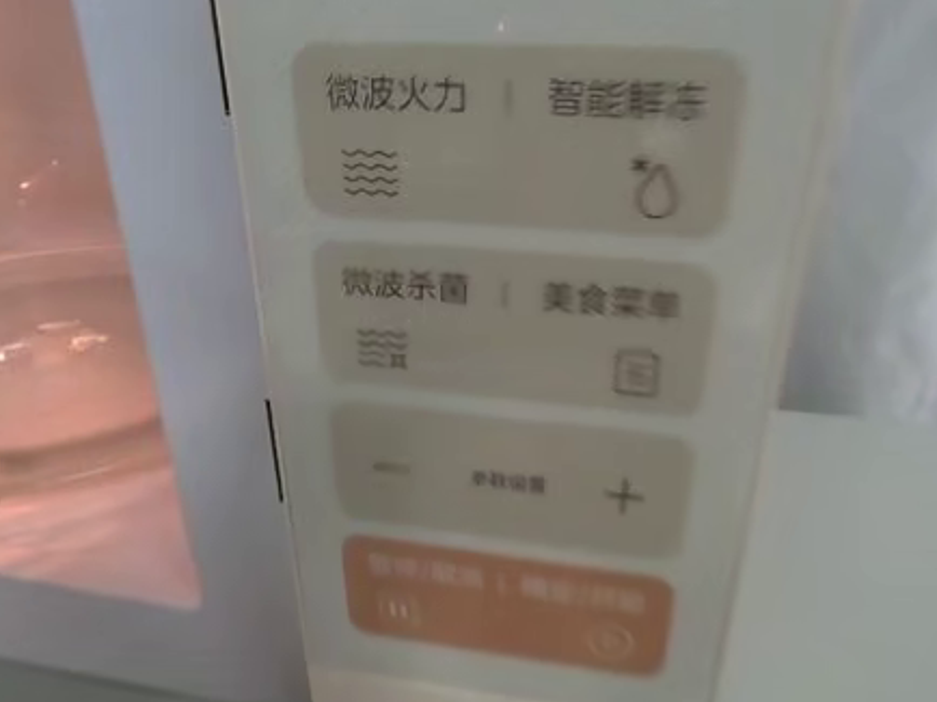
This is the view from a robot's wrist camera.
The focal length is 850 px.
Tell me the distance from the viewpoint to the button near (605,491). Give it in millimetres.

135 millimetres

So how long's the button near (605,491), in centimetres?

5.8 centimetres

